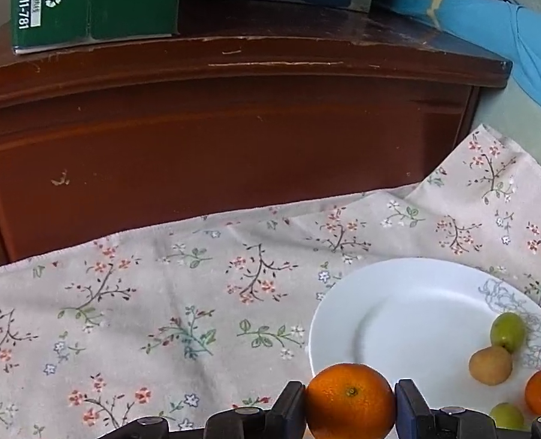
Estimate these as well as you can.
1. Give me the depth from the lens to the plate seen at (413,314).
31.6 cm
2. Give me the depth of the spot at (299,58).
31.4 cm
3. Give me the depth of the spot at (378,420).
13.2 cm
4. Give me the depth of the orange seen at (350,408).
13.4 cm
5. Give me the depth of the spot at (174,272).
33.3 cm
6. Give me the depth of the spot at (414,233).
39.7 cm
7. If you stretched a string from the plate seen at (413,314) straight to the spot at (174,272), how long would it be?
18.3 cm
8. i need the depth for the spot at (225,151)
35.7 cm
